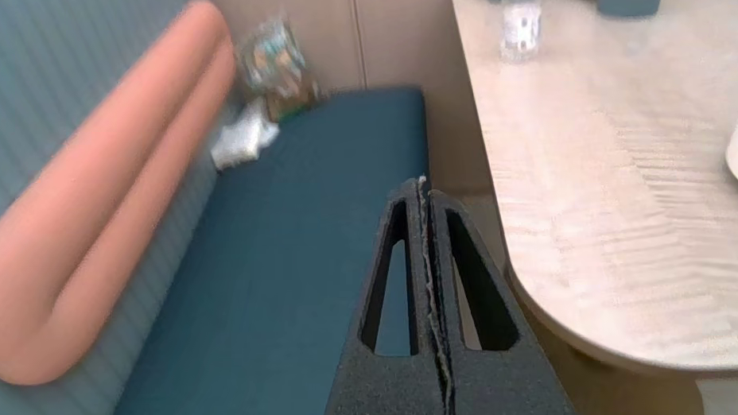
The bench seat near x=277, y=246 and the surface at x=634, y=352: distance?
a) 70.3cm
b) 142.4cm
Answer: a
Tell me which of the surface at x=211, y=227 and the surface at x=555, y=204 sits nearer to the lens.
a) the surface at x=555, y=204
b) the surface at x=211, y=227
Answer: a
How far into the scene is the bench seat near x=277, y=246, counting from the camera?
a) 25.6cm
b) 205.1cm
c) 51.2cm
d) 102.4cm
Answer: d
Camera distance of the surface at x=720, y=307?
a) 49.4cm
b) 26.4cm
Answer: a
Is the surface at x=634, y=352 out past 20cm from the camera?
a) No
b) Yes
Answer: b
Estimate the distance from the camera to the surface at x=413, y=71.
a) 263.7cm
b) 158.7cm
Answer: b
